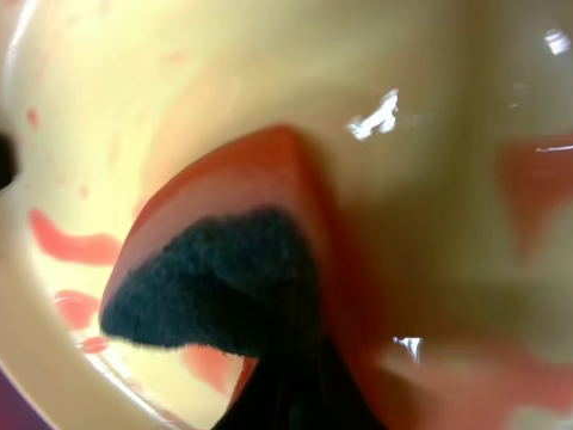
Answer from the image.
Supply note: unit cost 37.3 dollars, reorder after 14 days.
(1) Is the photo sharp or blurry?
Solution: Blurry
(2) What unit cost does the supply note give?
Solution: 37.3 dollars
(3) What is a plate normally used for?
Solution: Serving food
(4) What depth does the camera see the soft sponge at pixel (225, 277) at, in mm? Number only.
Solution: 89
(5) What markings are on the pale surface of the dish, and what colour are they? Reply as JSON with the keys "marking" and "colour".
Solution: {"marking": "smears and spots", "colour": "red"}
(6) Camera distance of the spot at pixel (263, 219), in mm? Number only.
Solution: 87
